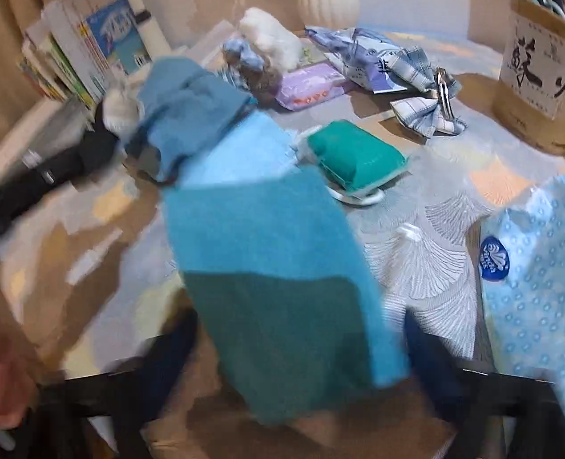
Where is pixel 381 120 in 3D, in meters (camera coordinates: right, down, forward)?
(0.078, -0.088, 0.196)

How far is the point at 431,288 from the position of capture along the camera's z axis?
0.390 ft

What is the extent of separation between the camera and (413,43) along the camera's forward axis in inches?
11.10

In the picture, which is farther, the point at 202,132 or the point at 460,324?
the point at 202,132

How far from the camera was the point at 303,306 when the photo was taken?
0.117m

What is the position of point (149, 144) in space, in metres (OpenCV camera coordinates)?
(-0.093, -0.059, 0.169)

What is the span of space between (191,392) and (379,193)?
152 millimetres

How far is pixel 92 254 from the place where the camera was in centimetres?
19.2

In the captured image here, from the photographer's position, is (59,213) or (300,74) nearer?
(300,74)

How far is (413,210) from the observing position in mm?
146

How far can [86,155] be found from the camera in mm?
103

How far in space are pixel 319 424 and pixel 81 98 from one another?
673 millimetres

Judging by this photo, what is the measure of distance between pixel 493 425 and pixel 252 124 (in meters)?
0.195

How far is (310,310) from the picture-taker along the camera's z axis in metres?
0.116

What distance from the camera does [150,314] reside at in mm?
147

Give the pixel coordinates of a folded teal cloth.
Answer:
(274, 270)
